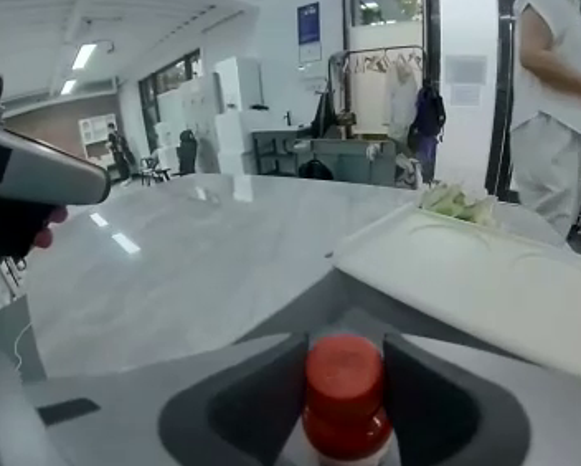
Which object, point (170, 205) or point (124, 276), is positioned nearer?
point (124, 276)

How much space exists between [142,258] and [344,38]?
3011 millimetres

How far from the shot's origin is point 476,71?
1.678 metres

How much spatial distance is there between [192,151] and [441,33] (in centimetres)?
332.3

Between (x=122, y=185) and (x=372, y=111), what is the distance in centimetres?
540.0

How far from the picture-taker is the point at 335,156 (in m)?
2.294

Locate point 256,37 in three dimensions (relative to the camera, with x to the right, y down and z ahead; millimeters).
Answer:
(-536, -2437, 2670)

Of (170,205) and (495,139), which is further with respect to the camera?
(495,139)

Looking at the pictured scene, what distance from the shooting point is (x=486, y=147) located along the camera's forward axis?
76.50 inches

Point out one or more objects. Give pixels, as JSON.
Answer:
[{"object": "small bottle", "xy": [345, 402]}]

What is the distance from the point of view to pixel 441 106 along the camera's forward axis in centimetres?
181.4

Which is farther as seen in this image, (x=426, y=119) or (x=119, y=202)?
(x=426, y=119)

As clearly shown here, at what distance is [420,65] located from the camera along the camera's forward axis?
1827mm

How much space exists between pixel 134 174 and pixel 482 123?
6.743 metres

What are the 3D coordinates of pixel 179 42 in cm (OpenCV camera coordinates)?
(-208.6, -319.2, 359.6)

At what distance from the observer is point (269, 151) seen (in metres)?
3.162

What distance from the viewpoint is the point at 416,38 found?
1.869 m

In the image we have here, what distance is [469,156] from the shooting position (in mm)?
2092
